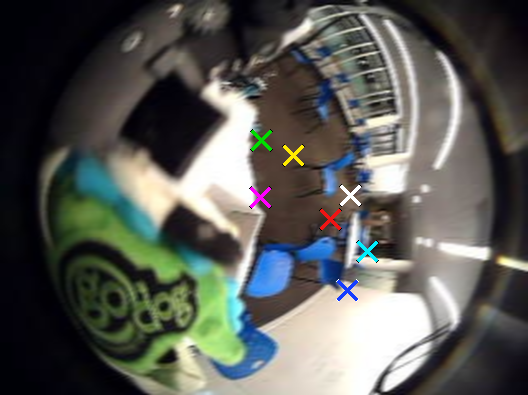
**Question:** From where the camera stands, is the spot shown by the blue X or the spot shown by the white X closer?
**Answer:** The spot shown by the blue X is closest.

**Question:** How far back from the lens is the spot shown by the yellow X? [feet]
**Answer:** The depth is 6.5 ft.

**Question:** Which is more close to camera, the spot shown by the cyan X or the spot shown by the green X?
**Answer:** The spot shown by the green X sits closer.

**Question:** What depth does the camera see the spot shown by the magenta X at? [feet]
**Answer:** It's 5.2 ft away.

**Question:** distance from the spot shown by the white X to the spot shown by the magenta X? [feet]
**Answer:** Straight line: 14.9 ft.

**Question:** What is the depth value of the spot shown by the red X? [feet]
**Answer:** It's about 9.4 ft away.

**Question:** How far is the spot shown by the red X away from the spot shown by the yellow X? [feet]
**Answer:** About 6.3 ft apart.

